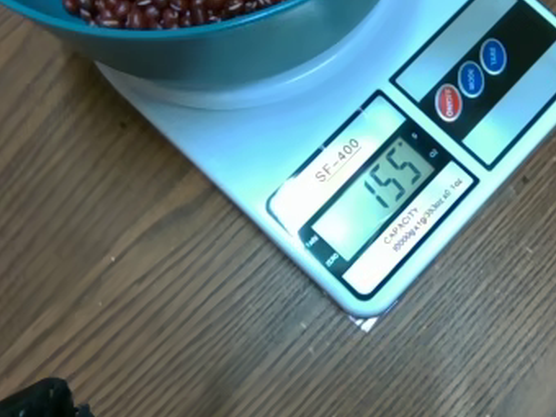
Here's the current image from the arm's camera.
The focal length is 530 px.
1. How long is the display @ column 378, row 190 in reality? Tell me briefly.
Around 5.1 centimeters long.
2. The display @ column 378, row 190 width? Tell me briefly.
Just about 2.1 centimeters.
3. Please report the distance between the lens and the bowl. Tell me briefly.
15.6 centimeters from the camera.
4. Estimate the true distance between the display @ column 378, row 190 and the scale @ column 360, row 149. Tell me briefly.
Just about 1.8 centimeters.
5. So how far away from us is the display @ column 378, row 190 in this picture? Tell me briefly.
Somewhere near 21.2 centimeters.
